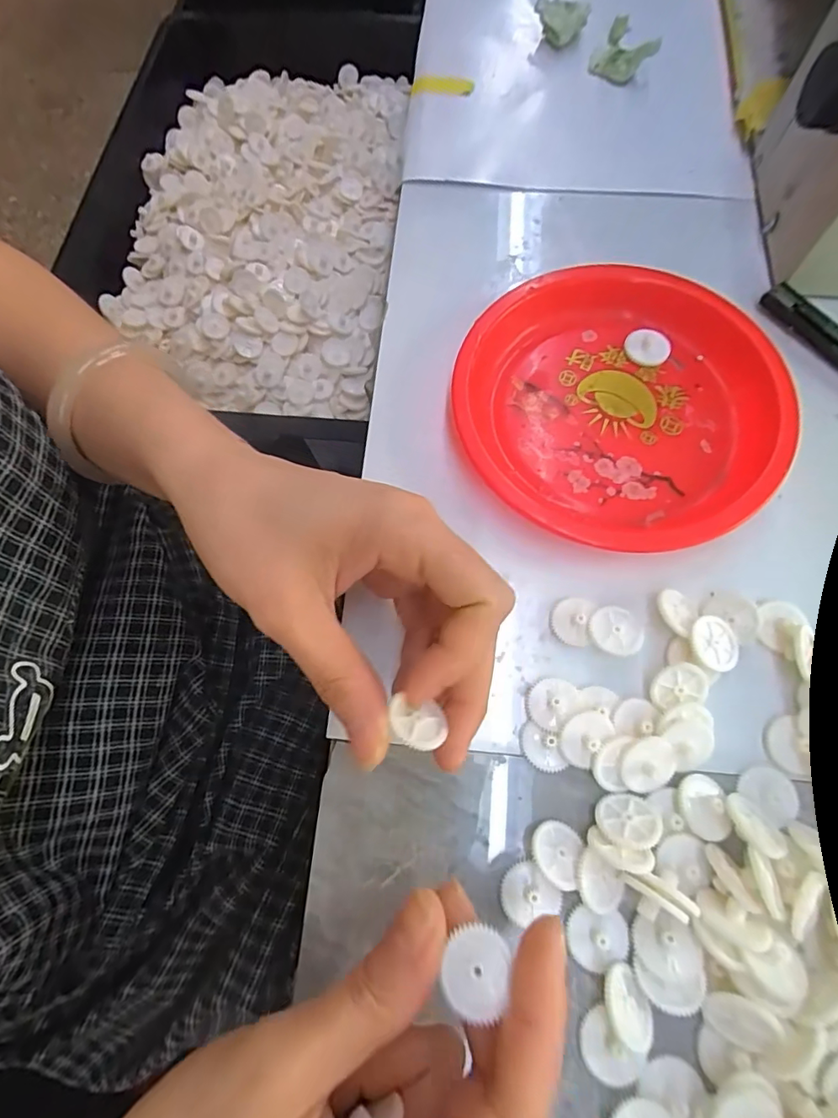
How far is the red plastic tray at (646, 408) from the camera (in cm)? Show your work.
Opposite edges: (450, 408), (799, 408)
Actual size ≈ 16.6 cm
Size in the image = 799 − 450 = 349 px
Focal length ≈ 520 px
Depth = focal length × actual size ÷ size in the image = 520 × 16.6 ÷ 349 = 24.7 cm
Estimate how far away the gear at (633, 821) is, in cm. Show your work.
Opposite edges: (594, 822), (663, 822)
Actual size ≈ 2.5 cm
Size in the image = 663 − 594 = 69 px
Depth = focal length × actual size ÷ size in the image = 520 × 2.5 ÷ 69 = 18.8 cm
